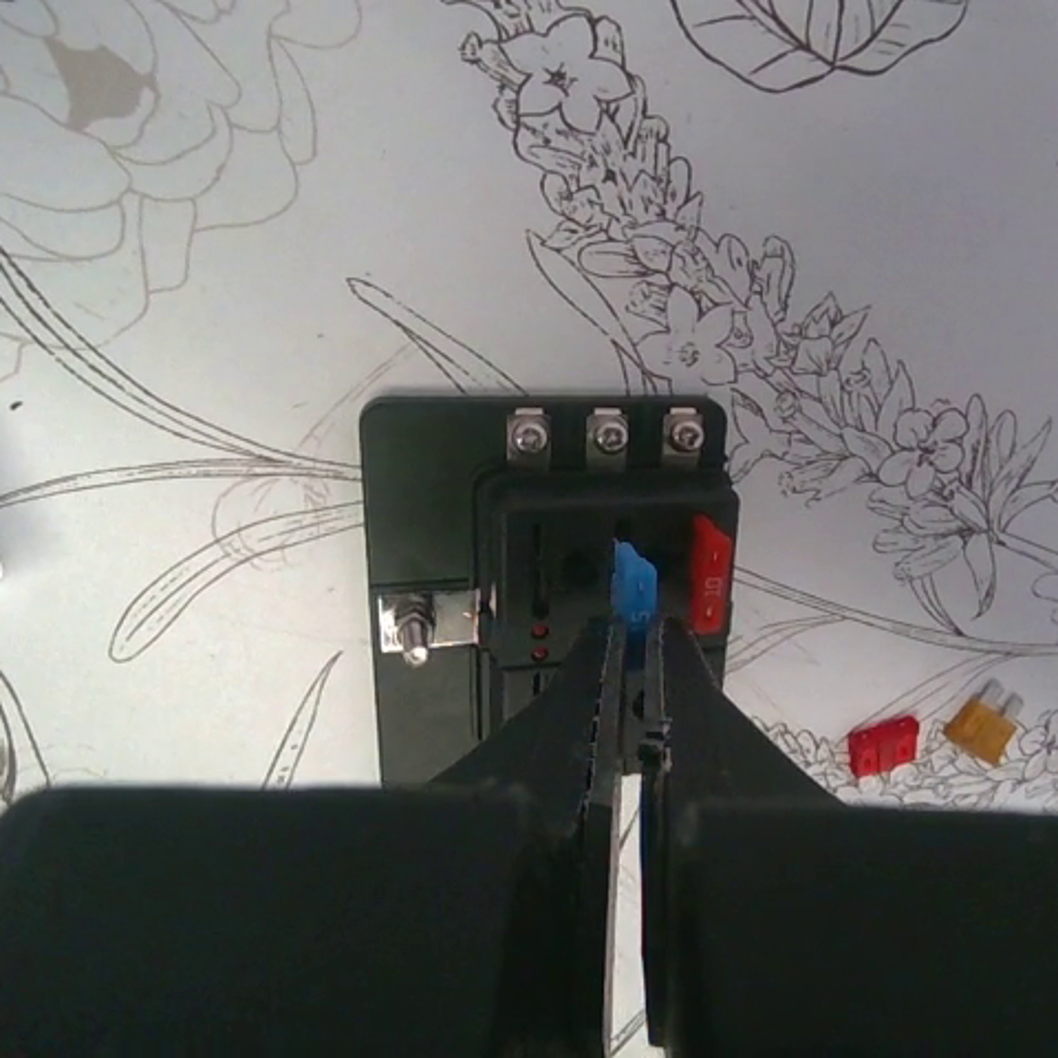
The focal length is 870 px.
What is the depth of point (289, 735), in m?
0.175
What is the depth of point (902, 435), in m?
0.192
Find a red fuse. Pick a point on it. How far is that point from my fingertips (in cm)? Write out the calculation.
Where the fingertips would meet: pixel (610, 639), depth ≈ 14.9 cm
Red fuse: pixel (880, 748), depth ≈ 21.8 cm
Forward = object depth - fingertip depth = 21.8 - 14.9 = 6.9 cm
Right of the fingertips ≈ 6.5 cm
Down from the fingertips ≈ 3.6 cm
Total distance = √(forward² + right² + down²) = √(6.9² + 6.5² + 3.6²) = 10.1 cm
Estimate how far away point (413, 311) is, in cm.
15.5
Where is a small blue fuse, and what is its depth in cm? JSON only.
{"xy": [633, 574], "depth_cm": 14.1}
